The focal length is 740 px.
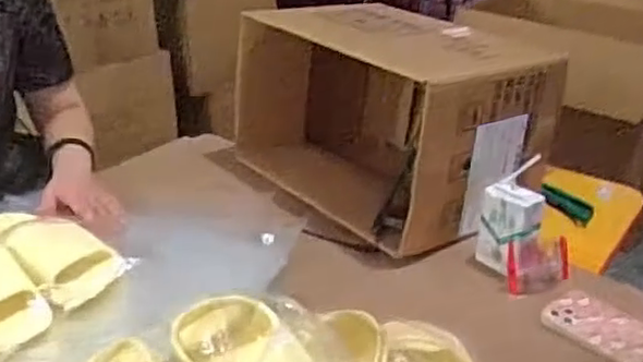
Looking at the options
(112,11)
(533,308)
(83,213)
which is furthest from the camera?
(112,11)

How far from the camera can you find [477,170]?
917 mm

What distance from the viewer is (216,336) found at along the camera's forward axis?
2.358 feet

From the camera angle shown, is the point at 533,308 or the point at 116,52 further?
the point at 116,52

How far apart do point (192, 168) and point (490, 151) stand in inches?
17.27

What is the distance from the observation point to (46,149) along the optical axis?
1138mm

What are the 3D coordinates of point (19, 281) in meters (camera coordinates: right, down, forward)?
(-0.323, 0.108, 0.797)

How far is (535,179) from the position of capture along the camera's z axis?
0.96 meters

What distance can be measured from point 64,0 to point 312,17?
94.2 centimetres

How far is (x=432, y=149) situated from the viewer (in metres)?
0.84

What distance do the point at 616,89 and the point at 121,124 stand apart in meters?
1.24

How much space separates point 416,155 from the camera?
84.3cm

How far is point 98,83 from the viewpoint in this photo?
1847 mm

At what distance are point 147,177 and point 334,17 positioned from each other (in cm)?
35.2

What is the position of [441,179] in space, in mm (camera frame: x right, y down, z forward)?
(142, -2, 871)

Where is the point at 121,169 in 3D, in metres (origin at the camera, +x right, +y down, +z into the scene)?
(-0.296, -0.017, 1.102)

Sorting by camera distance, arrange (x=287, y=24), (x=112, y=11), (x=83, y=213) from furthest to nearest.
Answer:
(x=112, y=11) > (x=287, y=24) > (x=83, y=213)

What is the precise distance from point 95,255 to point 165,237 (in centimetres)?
12.4

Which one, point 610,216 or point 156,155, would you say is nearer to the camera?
point 610,216

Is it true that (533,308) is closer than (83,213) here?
Yes

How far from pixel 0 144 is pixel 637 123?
144.0 centimetres

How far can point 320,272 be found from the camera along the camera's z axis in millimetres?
1000

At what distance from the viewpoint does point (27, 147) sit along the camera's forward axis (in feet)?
3.76
